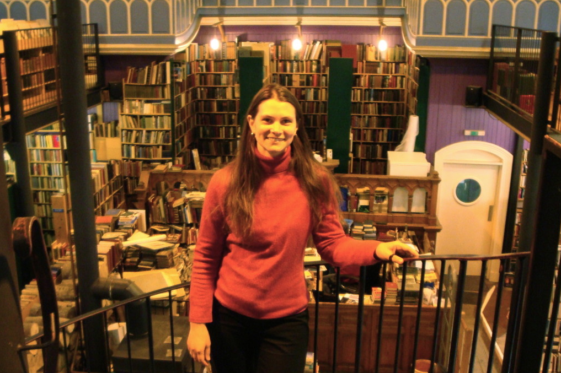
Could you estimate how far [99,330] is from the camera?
17.0 ft

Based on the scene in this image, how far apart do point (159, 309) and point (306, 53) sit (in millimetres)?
7587

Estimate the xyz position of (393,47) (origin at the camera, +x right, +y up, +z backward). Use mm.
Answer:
(2327, 2861, -12166)

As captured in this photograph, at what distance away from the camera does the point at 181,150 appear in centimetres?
1125

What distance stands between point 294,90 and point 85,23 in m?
4.54

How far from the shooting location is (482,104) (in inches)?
366

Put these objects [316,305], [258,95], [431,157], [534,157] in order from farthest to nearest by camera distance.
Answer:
[431,157] > [534,157] > [316,305] > [258,95]

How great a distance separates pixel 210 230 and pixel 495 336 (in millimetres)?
1315

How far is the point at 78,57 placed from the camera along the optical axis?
4.25 meters

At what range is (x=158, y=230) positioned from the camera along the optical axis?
25.8 feet

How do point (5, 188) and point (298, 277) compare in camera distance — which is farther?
point (298, 277)

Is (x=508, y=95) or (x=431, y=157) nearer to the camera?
(x=508, y=95)

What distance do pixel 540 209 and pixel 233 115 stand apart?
1084 centimetres

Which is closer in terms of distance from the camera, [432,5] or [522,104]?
[522,104]

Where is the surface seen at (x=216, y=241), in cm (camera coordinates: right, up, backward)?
(-22, -19, -201)

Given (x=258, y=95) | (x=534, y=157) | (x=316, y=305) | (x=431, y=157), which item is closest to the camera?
(x=258, y=95)

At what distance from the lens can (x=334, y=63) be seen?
28.4ft

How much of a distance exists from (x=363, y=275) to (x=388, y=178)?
6191 millimetres

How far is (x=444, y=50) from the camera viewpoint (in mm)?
9104

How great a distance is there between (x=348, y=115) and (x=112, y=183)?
4078 mm

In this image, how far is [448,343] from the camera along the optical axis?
5.75 meters

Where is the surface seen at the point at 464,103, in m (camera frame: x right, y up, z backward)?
(2.96, 1.34, -9.49)

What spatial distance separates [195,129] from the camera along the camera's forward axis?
491 inches
